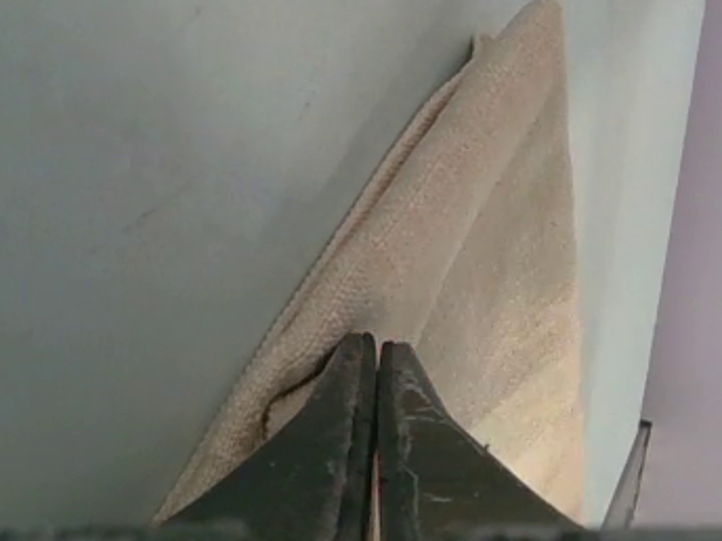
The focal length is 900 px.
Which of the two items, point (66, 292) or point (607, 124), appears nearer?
point (66, 292)

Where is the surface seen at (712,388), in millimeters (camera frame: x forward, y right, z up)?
(688, 271, -91)

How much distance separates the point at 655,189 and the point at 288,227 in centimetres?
39.0

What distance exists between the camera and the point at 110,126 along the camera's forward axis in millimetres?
95

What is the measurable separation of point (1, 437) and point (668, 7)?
376 mm

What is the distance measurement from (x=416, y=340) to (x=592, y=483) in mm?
374

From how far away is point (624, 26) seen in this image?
324 mm

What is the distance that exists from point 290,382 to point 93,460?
3.8 cm

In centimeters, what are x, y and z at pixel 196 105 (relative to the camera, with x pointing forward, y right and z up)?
(10.8, -2.0, 2.0)

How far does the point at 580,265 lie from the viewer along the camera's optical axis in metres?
0.341

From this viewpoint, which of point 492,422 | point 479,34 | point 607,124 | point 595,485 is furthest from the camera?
point 595,485

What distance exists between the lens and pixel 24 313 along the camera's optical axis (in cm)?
9.0

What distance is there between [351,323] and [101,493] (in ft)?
0.171

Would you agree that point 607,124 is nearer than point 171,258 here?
No

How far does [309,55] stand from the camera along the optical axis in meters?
0.130

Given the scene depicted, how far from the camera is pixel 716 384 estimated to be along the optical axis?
2.248ft

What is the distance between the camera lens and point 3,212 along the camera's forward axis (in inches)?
3.35

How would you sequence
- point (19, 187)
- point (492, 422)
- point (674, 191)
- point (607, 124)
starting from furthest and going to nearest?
point (674, 191) > point (607, 124) > point (492, 422) > point (19, 187)

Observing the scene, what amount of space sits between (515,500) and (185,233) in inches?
2.08

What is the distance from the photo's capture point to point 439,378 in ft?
0.606

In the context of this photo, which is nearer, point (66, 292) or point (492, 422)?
point (66, 292)

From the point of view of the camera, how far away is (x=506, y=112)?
175mm

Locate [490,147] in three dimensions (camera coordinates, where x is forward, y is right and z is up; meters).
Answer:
(0.174, 0.025, 0.024)
